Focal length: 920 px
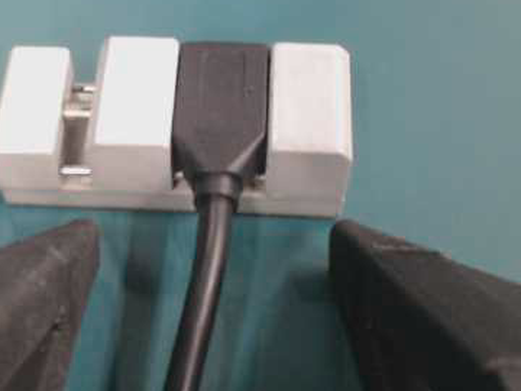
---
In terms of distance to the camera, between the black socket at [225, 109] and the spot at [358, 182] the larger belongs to the spot at [358, 182].
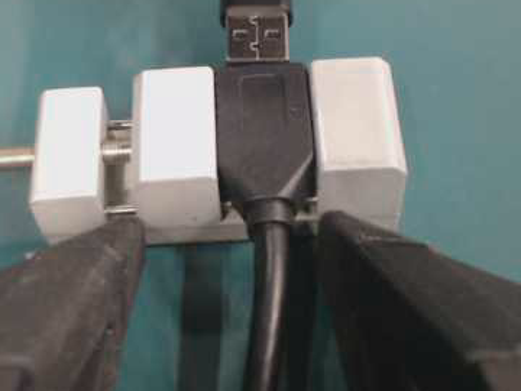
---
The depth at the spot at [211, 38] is 18 centimetres.
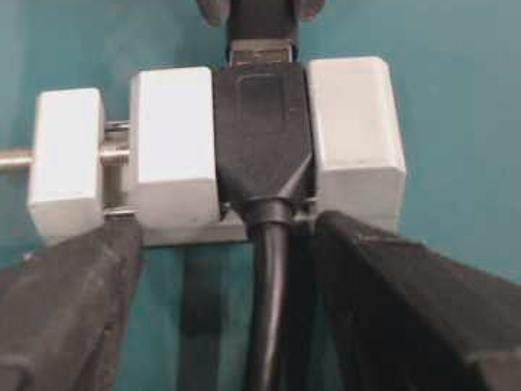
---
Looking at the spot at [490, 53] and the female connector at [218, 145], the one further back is the spot at [490, 53].
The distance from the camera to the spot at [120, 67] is 18 centimetres.
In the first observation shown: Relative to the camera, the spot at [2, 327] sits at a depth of 9 centimetres.
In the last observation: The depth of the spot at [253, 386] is 15 centimetres.
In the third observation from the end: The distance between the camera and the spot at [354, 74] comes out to 18 centimetres.
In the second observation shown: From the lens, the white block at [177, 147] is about 14 centimetres away.
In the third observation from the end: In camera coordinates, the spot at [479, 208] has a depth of 17 centimetres.
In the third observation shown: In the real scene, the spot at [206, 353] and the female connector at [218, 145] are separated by 4 centimetres, point to point.
